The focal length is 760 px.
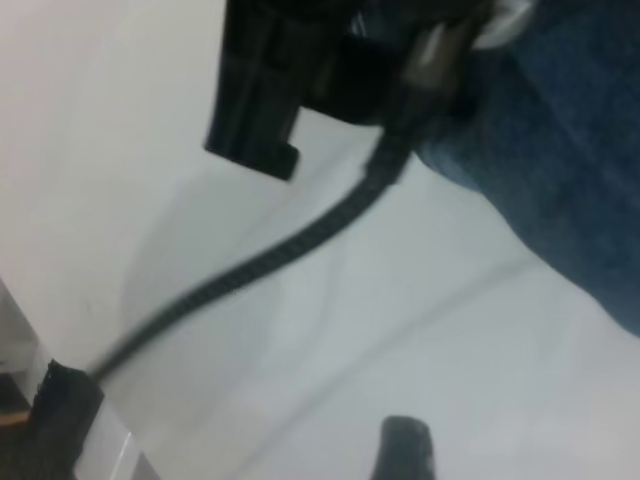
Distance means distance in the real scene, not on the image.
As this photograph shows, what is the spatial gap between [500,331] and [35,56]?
1.465 feet

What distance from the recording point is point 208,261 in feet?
1.428

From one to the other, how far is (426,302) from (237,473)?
0.535ft

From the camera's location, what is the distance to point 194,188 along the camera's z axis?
0.446m

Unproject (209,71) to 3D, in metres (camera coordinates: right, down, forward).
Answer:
(-0.062, -0.095, 0.438)

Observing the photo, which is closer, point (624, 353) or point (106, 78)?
point (624, 353)

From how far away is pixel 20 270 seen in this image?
0.604 metres

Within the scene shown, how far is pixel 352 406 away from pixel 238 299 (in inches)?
3.85

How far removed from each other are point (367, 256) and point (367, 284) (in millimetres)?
13

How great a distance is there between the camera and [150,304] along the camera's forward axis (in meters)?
0.478

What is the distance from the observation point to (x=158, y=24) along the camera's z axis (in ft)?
1.560

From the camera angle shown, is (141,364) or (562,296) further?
(141,364)

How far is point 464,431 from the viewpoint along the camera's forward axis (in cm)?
30.3

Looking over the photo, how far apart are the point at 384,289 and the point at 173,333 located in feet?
0.562

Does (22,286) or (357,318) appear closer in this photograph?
(357,318)

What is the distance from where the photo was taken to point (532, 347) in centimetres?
28.3

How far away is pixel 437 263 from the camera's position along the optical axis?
318 mm

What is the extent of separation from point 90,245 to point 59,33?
6.25 inches

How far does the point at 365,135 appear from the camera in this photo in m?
0.347

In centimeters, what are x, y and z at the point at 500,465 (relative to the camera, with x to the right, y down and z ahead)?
(6.9, 8.6, 29.1)

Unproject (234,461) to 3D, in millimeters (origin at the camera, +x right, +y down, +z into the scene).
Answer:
(-46, 121, 415)
